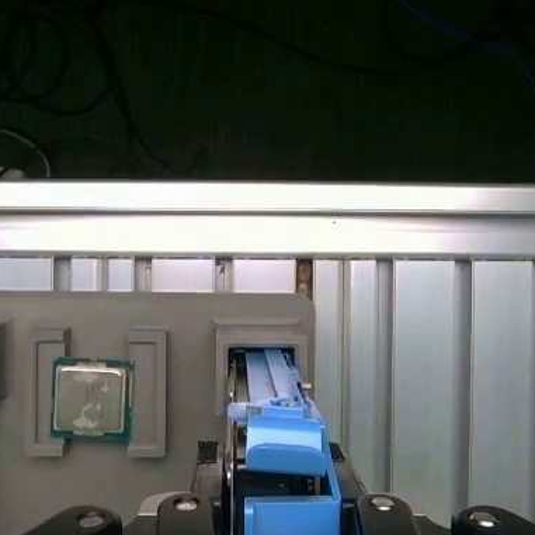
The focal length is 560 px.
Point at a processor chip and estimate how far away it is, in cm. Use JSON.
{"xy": [90, 399], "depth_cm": 25.4}
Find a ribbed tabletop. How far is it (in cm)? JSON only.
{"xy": [523, 399], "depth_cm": 27.8}
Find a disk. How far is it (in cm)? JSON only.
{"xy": [282, 447], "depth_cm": 13.1}
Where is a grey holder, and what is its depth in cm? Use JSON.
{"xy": [75, 308], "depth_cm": 26.4}
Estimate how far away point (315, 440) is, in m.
0.134
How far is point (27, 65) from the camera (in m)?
1.102
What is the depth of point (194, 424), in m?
0.266
